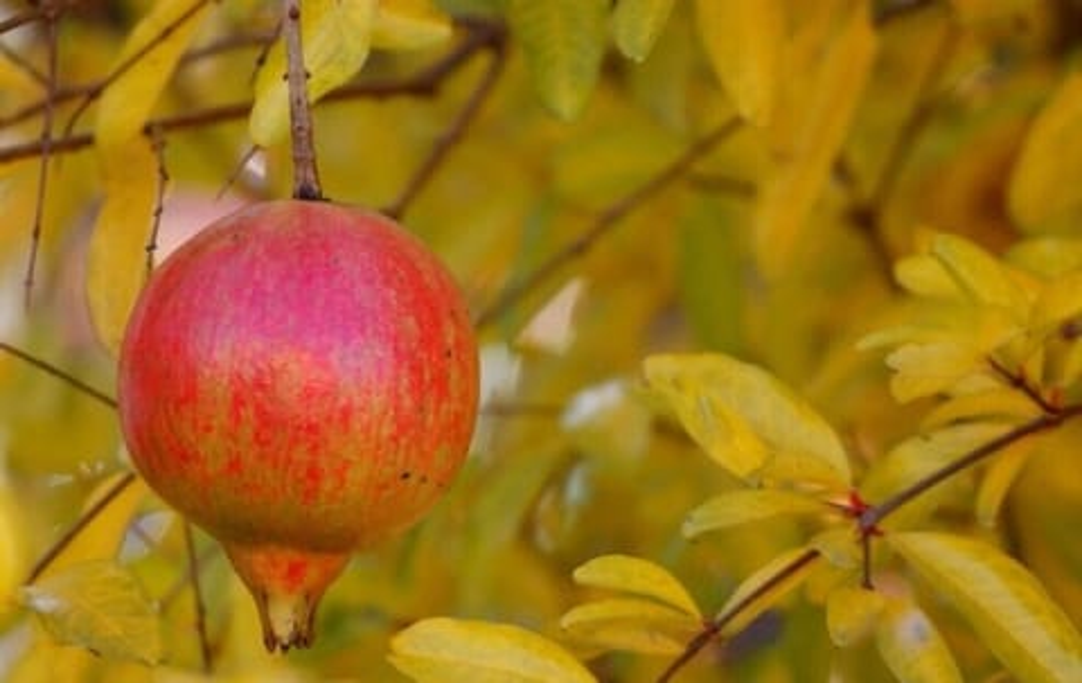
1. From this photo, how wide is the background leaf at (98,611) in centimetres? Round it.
2
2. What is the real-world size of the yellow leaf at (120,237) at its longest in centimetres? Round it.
5
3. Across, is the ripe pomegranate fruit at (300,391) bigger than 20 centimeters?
No.
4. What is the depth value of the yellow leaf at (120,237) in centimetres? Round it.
98
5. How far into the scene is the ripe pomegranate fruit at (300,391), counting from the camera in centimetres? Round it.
79
